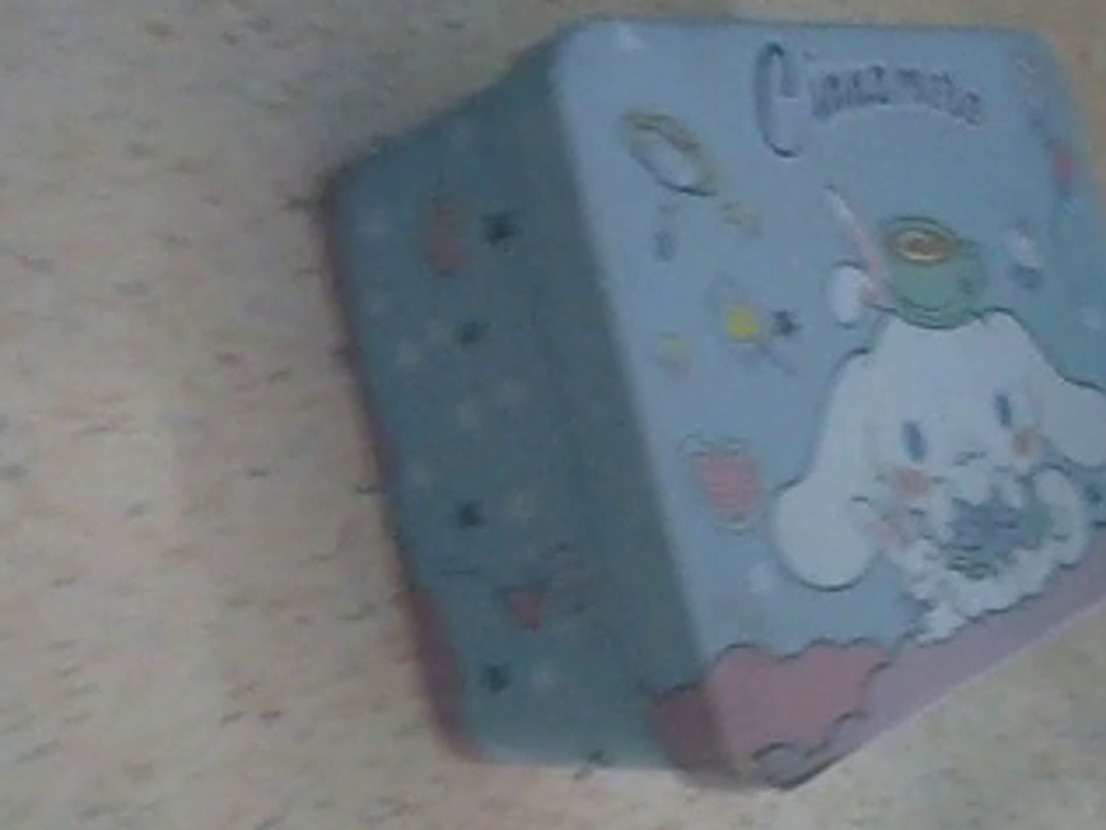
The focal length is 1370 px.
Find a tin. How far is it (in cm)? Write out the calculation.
Position in the image: (764, 439)
Edges: (664, 23), (842, 754)
Size in pixels = sqrt((842 - 664)^2 + (754 - 23)^2) = 752 px
Actual size: about 12.6 cm
Distance from the camera = focal length * actual size / size in pixels = 1370 * 12.6 / 752 = 23.0 cm
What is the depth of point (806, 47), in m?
0.259
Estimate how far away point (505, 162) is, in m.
0.227
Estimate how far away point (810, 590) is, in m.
0.228
